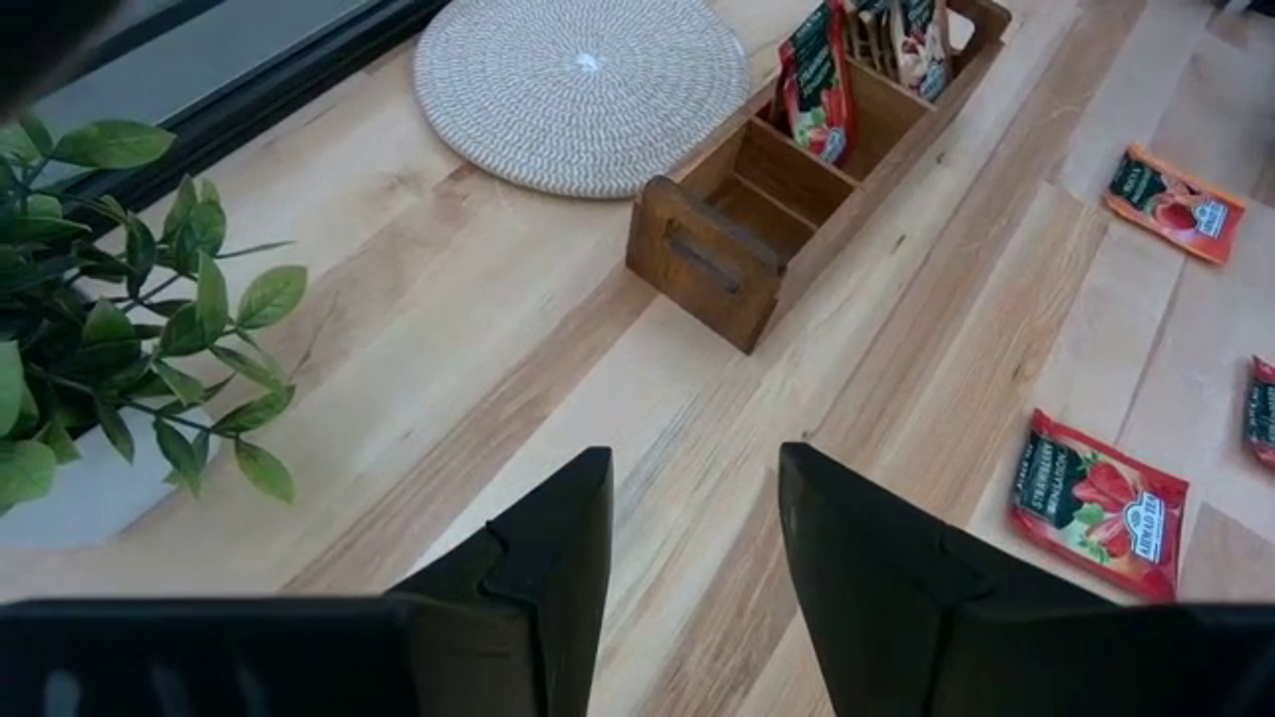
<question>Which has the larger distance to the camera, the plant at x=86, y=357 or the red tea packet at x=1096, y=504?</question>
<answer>the red tea packet</answer>
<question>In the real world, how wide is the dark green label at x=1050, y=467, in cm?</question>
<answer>around 2.6 cm</answer>
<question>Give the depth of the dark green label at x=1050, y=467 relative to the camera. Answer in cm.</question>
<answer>around 29.6 cm</answer>
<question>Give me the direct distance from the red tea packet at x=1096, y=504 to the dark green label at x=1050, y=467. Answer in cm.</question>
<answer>around 2.4 cm</answer>
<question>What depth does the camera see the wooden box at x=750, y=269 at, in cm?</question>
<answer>around 27.1 cm</answer>
